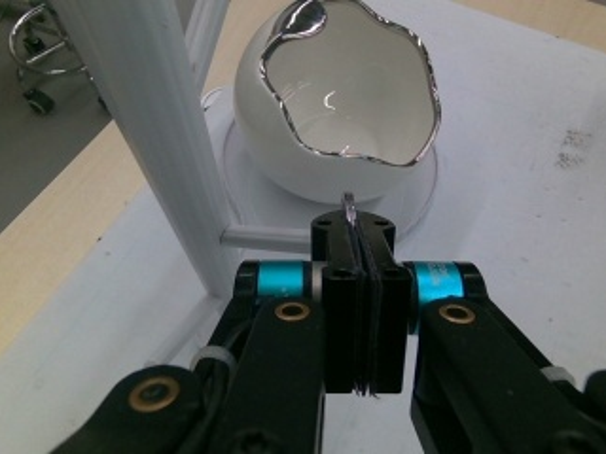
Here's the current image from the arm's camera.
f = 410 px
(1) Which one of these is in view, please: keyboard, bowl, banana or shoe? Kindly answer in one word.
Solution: Bowl
(2) Could you estimate how far the point at (231, 76) is from the camera in centimetres? Just the number.
Solution: 38.4
(3) How far apart are the point at (423, 116) and the upright post at (152, 122) in real space, point to point in centimetres? Just the number.
Solution: 22.3
(4) Work out how far the point at (423, 116) is from the camera's viewpoint. Give it in centimetres. Just the number.
Solution: 27.6
(5) From where the camera sits, does the upright post at (152, 122) lie nearer than the point at (517, 129)? True or false?
Solution: true
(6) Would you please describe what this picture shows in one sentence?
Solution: A black gripper with bright blue parts is closed in front of a round white bowl with a wavy silver rim, which sits on a white surface beside a pale grey frame.
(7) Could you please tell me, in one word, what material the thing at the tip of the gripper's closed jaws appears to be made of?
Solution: Metal
